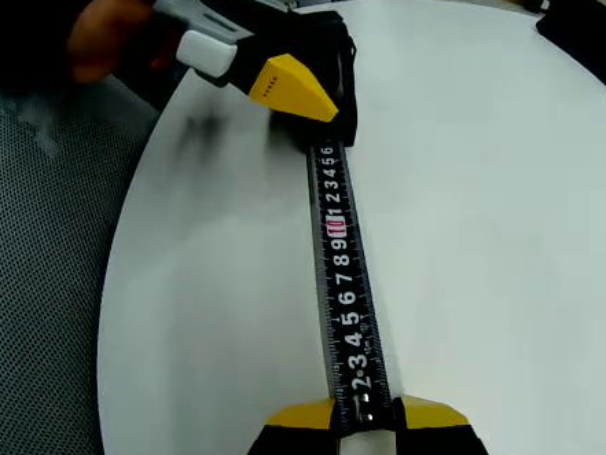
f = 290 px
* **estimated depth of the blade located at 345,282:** 0.131 m
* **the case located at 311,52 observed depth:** 0.152 m
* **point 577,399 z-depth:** 0.080 m
